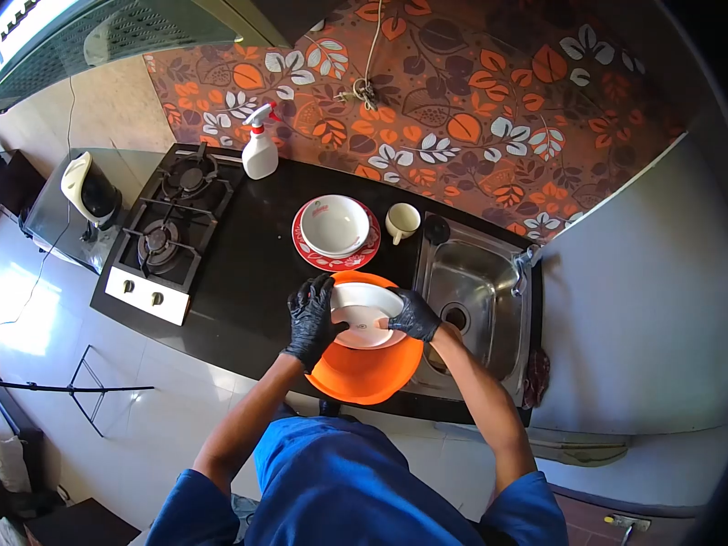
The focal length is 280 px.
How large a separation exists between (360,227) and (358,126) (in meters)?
0.260

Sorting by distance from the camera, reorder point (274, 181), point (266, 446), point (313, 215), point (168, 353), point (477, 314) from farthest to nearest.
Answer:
point (168, 353) > point (477, 314) > point (274, 181) > point (313, 215) > point (266, 446)

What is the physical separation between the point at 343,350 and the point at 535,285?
2.124ft

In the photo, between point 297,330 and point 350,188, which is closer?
point 297,330

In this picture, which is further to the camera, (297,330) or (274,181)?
(274,181)

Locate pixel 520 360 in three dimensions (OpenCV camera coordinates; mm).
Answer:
(456, 245, 690)

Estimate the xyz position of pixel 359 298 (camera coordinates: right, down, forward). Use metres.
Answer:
(-0.008, 0.046, 0.504)

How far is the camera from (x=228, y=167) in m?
0.719

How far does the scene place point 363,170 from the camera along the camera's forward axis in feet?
2.590

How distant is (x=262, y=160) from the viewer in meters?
0.689

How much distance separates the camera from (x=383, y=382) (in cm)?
55.3

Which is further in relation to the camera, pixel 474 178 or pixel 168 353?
pixel 168 353

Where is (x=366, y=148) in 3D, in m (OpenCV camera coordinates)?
(0.013, -0.336, 0.703)

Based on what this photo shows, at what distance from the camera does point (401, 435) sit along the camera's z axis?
1.357 m

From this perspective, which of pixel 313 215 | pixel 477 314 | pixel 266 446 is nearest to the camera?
pixel 266 446

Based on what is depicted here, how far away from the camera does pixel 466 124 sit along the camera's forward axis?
21.65 inches

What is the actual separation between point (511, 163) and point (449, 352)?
0.505m

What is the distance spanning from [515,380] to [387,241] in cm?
55.6

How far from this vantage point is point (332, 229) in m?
0.673

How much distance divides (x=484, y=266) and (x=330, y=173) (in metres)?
0.677

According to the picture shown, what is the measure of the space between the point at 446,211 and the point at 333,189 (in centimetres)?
37.0

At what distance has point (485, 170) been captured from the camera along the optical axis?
667 mm

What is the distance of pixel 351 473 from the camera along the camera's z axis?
30.7 cm
